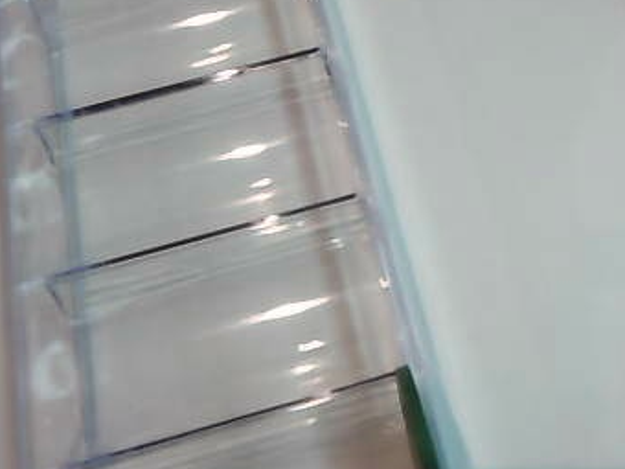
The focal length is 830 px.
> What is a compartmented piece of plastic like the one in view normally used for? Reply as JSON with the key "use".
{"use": "holding and sorting small items"}
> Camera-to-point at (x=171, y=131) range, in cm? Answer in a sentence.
The point at (x=171, y=131) is at a depth of 21.5 cm.
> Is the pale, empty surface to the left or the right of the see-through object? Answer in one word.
Right
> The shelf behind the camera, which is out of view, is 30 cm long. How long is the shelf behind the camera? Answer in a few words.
30 cm long
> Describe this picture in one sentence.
A close, slightly blurry view shows a clear plastic holder split into sections by thin dividers, lying on a pale surface, with part of a dark green object at the bottom edge.
